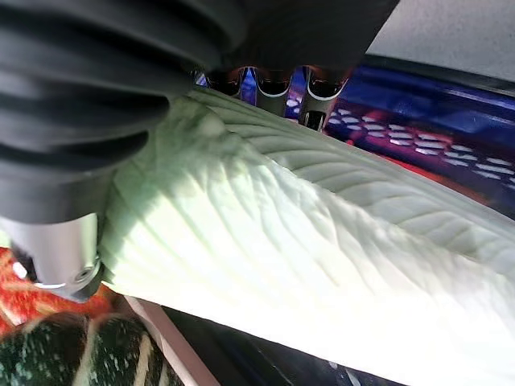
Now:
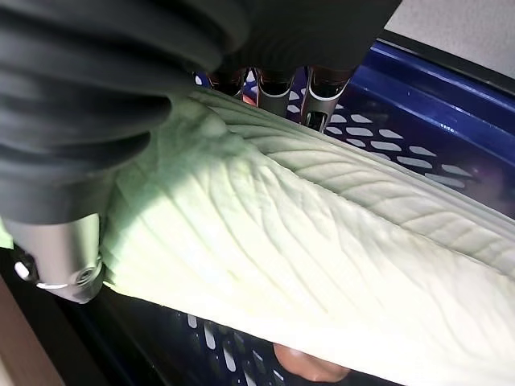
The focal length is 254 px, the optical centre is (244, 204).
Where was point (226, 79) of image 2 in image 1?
on the gripper
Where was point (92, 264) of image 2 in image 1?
on the gripper
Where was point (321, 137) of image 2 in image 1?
on the gripper
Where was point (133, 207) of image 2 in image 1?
moved
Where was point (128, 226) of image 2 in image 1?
moved
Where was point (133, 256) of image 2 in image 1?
moved
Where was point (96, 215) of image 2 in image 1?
on the gripper
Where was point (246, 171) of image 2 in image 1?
moved
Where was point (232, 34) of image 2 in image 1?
on the gripper
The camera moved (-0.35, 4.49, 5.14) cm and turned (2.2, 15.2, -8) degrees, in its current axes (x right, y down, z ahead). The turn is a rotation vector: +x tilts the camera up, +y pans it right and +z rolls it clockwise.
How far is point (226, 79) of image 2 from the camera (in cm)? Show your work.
Match in image 1: it moves with the camera, so can't triangulate
Estimated depth ≈ 11.7 cm
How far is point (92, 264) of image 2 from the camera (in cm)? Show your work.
Match in image 1: it moves with the camera, so can't triangulate
Estimated depth ≈ 8.2 cm
